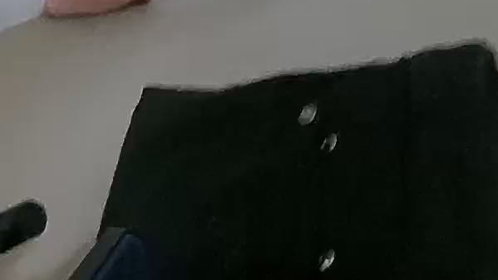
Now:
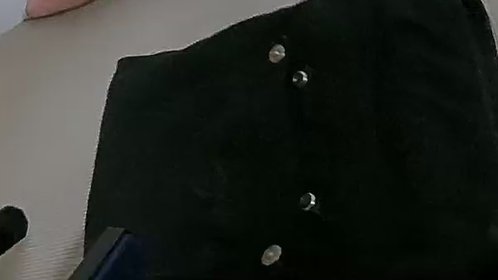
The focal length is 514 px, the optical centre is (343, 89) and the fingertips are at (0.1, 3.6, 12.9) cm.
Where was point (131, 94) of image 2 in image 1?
[155, 123]
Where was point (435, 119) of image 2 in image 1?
[450, 203]
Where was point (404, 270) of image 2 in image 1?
out of view
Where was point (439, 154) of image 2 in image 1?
[450, 234]
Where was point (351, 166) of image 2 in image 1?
[367, 231]
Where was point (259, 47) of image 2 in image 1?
[290, 106]
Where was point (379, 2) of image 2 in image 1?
[412, 85]
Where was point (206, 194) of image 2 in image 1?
[223, 233]
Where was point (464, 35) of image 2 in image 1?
[485, 130]
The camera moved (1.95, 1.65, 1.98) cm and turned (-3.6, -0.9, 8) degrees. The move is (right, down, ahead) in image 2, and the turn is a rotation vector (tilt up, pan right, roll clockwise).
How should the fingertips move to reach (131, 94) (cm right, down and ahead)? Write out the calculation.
Match in image 1: (155, 123)
Lens distortion: too large to triangulate
Depth ≈ 31.8 cm
Right of the camera ≈ -13.9 cm
Down from the camera ≈ 0.3 cm
Offset = (right, down, depth) − fingertips = (-13.9, 0.3, 31.8) − (0.1, 3.6, 12.9) = (-14.0, -3.3, 18.9) cm
If I closed now, would that point be between the fingertips? no
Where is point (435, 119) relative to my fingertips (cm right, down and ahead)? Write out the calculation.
Match in image 1: (450, 203)
Lens distortion: too large to triangulate
Depth ≈ 19.0 cm
Right of the camera = (x − centre x) × depth ÷ focal length = (435 − 343) × 19.0 ÷ 514 = 3.4 cm
Down from the camera = (y − centre y) × depth ÷ focal length = (119 − 89) × 19.0 ÷ 514 = 1.1 cm
Offset = (right, down, depth) − fingertips = (3.4, 1.1, 19.0) − (0.1, 3.6, 12.9) = (3.3, -2.5, 6.1) cm
If I closed now, would that point be between the fingertips? no
